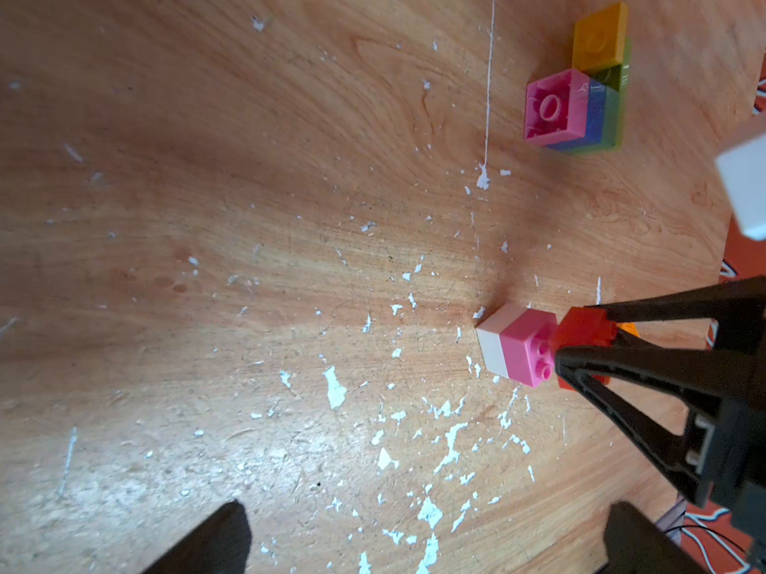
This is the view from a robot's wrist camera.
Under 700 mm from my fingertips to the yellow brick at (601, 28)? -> yes
